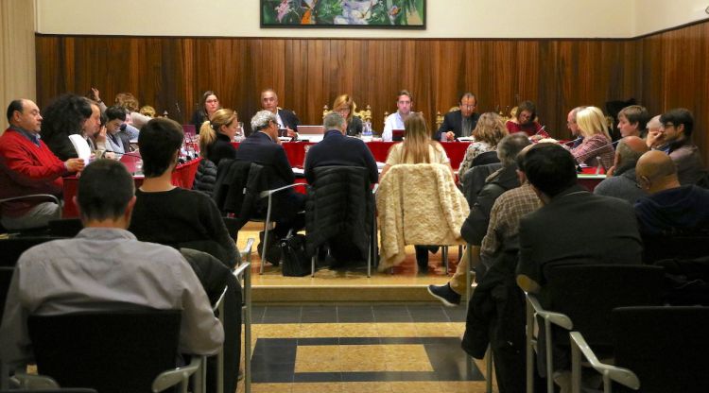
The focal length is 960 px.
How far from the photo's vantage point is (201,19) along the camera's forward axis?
1296cm

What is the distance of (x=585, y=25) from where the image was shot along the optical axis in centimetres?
1309

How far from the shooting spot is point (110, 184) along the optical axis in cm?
270

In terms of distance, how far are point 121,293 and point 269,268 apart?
4751 millimetres

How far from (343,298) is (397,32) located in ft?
23.2

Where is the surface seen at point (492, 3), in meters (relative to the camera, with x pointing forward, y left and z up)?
(13.04, -1.89, 2.64)

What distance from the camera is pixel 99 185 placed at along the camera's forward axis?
8.86 feet

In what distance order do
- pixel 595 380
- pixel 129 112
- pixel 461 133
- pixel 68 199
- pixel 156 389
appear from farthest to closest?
pixel 461 133 > pixel 129 112 > pixel 68 199 > pixel 595 380 > pixel 156 389

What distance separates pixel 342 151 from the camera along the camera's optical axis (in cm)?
706

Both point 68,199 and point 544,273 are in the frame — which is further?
point 68,199

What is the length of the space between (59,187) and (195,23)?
6698mm

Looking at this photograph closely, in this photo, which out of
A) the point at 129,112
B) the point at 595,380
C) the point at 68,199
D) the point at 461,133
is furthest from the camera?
the point at 461,133

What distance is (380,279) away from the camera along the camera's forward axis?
273 inches

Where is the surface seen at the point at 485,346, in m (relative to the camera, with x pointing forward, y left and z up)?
(4.35, -0.60, -0.68)

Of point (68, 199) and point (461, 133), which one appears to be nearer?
point (68, 199)

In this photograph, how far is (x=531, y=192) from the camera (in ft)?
14.0

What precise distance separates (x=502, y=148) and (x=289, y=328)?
1.93 m

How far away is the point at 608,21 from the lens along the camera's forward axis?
13078mm

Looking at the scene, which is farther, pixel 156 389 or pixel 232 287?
pixel 232 287

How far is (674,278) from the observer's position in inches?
132

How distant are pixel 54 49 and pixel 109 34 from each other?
0.75 m

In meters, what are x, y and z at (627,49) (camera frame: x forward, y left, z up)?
(13.03, -3.72, 2.00)

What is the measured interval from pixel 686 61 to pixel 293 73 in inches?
201
